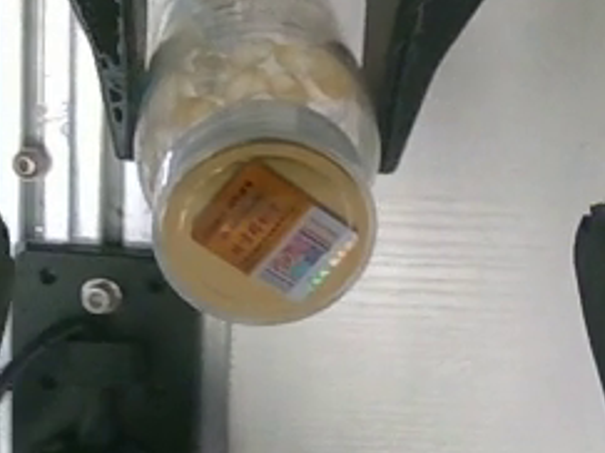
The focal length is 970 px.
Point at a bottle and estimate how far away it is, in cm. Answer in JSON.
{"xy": [260, 128], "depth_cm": 16.8}
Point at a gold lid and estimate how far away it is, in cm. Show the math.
Location: (265, 200)
Endpoints: (158, 231), (374, 231)
Span in pixels = 374 - 158 = 216 px
Actual span ~ 3.8 cm
Depth = focal length * actual span / span in pixels = 970 * 3.8 / 216 = 17.1 cm
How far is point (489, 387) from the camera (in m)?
0.34
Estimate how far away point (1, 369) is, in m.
0.36
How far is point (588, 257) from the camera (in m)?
0.14
